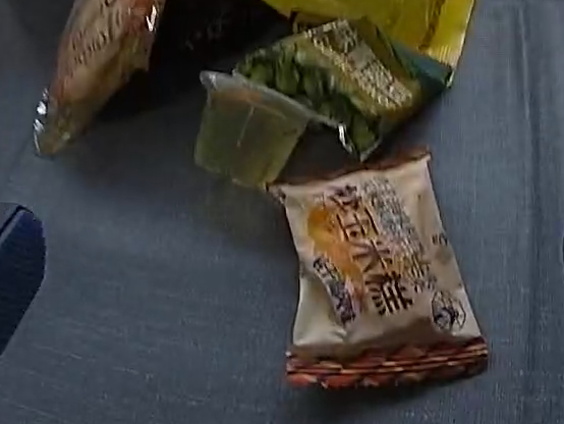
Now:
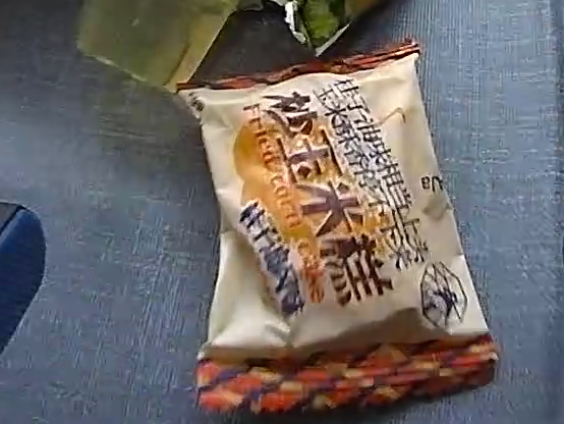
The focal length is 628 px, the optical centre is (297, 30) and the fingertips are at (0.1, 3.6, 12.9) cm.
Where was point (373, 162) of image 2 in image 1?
[398, 226]
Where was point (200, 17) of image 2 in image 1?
[281, 138]
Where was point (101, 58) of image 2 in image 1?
[210, 168]
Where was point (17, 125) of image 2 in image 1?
[147, 214]
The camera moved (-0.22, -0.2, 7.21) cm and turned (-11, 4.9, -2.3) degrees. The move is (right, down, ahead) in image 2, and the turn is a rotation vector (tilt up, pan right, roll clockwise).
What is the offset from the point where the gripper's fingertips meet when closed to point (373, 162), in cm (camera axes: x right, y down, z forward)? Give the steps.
Match in image 1: (398, 226)
Lens distortion: too large to triangulate
Depth by eye: about 12.6 cm
Right of the camera = (x - centre x) * depth / focal length = (373 - 297) * 12.6 / 628 = 1.5 cm
Down from the camera = (y - centre y) * depth / focal length = (162 - 30) * 12.6 / 628 = 2.6 cm
Offset = (right, down, depth) - fingertips = (1.5, 2.6, 12.6) - (0.1, 3.6, 12.9) = (1.4, -1.0, -0.3) cm
Between the fingers? maybe
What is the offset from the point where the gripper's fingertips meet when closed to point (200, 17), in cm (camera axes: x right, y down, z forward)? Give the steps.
Match in image 1: (281, 138)
Lens distortion: small
Corrected for the turn = (281, 138) rotated by (11, -4.9, 2.3) degrees = (226, 15)
Shift in x = 226 - 200 = 26 px
Pixels from centre = 226 - 297 = -71 px
Depth = (focal length * move right - pixels from centre * move ahead) / shift = (628 * (-0.22) - (-71) * 7.21) / 26 = (-138.16 - (-511.91)) / 26 = 373.75 / 26 = 14.4 cm
Right of the camera = (x - centre x) * depth / focal length = (200 - 297) * 14.4 / 628 = -2.2 cm
Down from the camera = (y - centre y) * depth / focal length = (17 - 30) * 14.4 / 628 = -0.3 cm
Offset = (right, down, depth) - fingertips = (-2.2, -0.3, 14.4) - (0.1, 3.6, 12.9) = (-2.3, -3.9, 1.5) cm
Between the fingers? no
